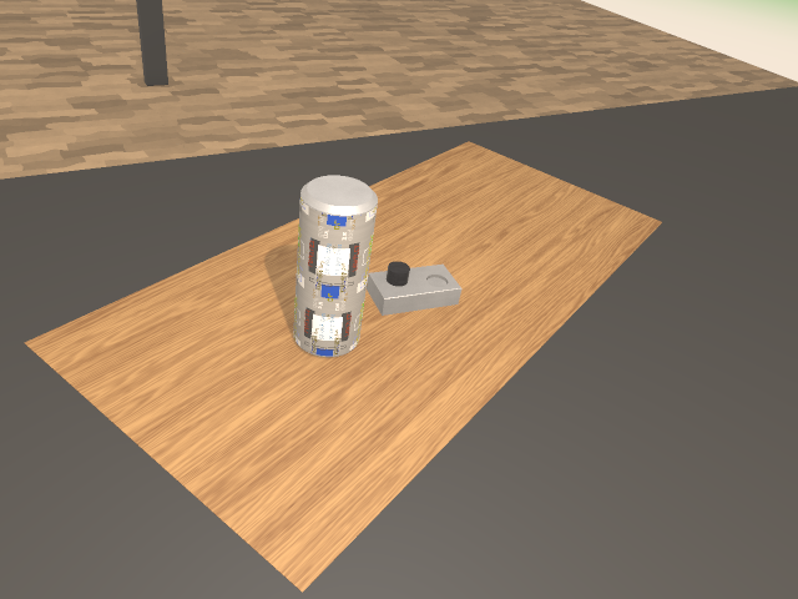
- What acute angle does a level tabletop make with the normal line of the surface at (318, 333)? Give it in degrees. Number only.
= 0
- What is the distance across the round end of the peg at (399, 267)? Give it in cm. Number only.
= 1.9
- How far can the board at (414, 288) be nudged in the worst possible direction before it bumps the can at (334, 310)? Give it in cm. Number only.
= 3.2
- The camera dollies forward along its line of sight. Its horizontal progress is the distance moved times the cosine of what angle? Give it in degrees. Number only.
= 36
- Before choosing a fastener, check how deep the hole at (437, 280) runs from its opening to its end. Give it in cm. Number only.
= 0.3
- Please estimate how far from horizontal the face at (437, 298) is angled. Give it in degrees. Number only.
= 89
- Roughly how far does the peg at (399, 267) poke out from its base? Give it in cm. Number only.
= 1.3
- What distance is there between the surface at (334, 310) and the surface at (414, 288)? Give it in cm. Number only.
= 11.0
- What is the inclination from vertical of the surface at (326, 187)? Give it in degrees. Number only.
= 90
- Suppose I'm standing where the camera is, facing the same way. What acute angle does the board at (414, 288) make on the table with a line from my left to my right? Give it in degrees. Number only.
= 23
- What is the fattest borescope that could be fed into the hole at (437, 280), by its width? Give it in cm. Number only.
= 1.9
